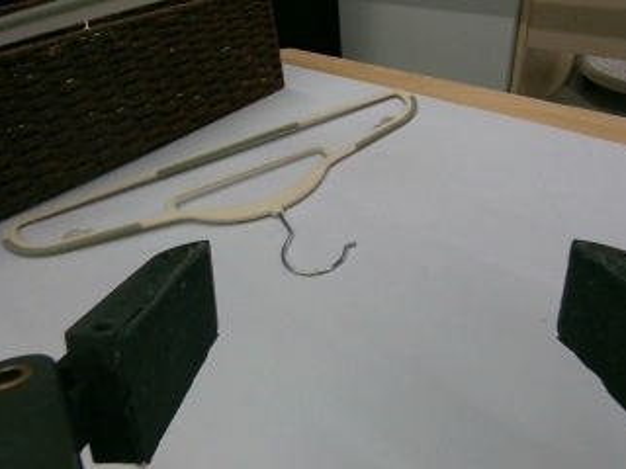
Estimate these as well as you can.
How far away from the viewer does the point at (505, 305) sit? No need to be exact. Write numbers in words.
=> twenty-four centimetres
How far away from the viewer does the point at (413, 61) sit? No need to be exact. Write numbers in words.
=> one hundred fifty-six centimetres
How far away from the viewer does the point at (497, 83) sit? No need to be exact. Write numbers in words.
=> one hundred forty-three centimetres
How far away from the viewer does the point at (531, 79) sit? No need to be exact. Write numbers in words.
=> one hundred forty-six centimetres
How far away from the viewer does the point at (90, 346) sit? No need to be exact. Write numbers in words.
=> six centimetres
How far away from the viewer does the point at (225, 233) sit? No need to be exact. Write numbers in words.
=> thirty-four centimetres
